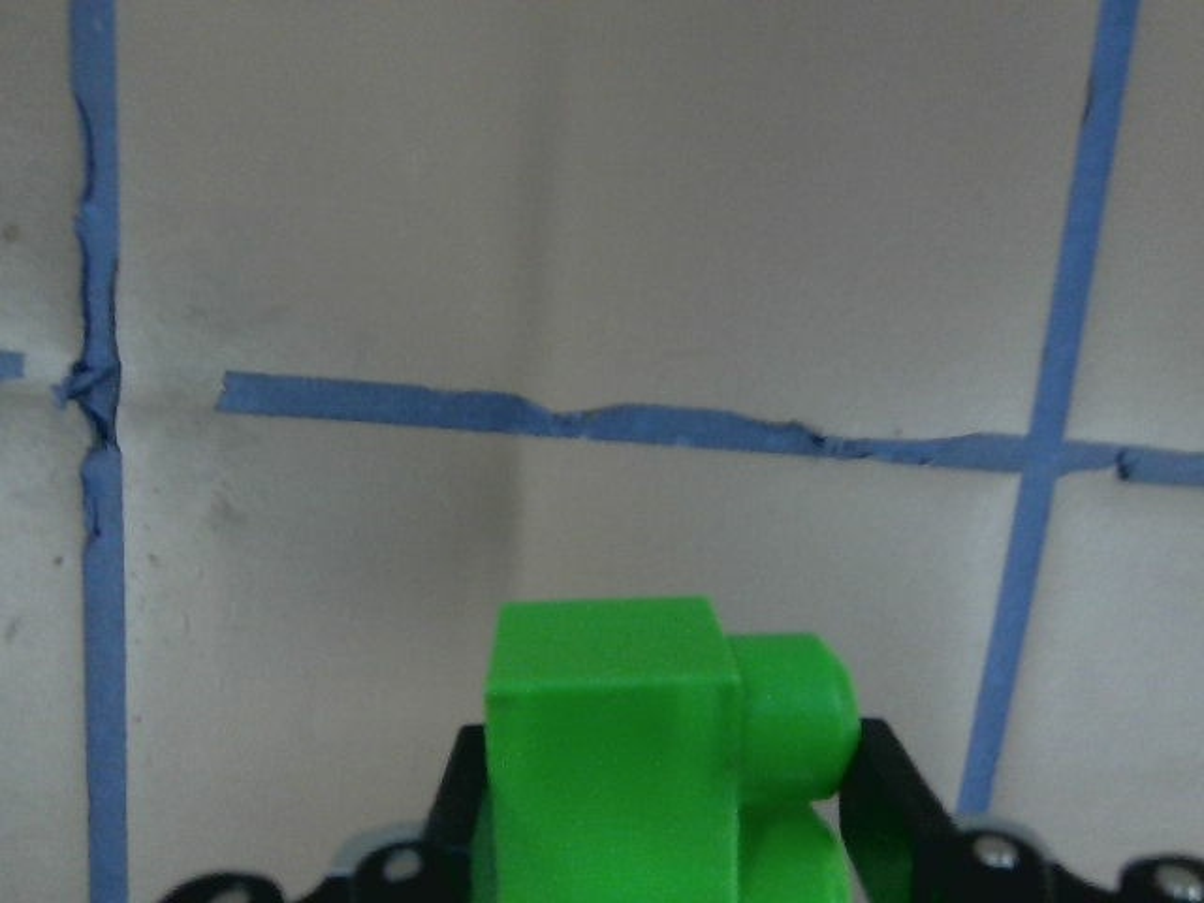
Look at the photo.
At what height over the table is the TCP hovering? 75 mm
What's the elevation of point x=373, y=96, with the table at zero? 0 mm
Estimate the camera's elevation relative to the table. 219 mm
